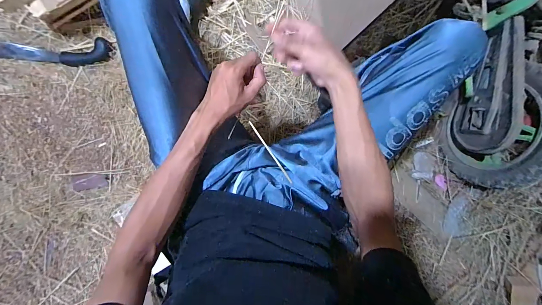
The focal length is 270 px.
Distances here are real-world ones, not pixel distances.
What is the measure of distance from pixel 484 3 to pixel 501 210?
23.94 inches

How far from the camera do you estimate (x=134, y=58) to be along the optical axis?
1.205ft

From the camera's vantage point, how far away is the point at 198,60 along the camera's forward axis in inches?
16.25

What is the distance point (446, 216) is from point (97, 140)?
1.12m

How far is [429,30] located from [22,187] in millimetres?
1020

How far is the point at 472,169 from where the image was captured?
0.84 metres

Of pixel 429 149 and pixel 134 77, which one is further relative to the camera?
pixel 429 149

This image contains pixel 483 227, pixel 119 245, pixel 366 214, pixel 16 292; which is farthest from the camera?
pixel 483 227

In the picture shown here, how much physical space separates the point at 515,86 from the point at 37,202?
131.6 centimetres

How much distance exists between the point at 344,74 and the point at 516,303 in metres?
1.10

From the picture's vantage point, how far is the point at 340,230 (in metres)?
0.46

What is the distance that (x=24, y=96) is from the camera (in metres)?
0.75

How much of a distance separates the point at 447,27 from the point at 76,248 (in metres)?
0.98

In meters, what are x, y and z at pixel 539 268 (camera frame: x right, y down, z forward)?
(0.896, 0.386, 0.887)

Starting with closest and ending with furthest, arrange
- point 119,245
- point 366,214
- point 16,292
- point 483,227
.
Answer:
point 119,245
point 366,214
point 16,292
point 483,227

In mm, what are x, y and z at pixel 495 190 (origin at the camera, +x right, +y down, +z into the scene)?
(673, 114, 797)

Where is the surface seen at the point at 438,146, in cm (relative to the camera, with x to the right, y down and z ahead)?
(57.7, -2.0, 91.7)

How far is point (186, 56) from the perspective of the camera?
1.300ft

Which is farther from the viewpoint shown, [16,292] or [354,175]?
[16,292]

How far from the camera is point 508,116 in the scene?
705 millimetres

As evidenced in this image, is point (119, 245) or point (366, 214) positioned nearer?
point (119, 245)

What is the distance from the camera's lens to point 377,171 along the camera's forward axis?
0.39 meters

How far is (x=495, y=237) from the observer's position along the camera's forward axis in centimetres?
88.0
